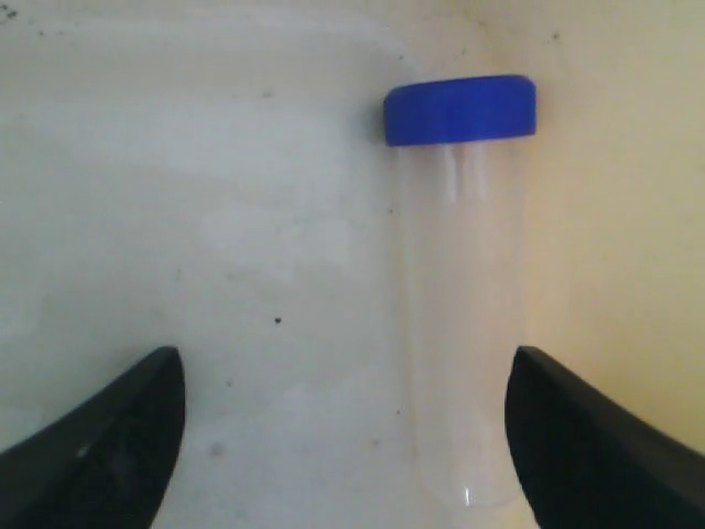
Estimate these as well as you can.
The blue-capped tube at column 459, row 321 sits 4 centimetres from the gripper's fingertips.
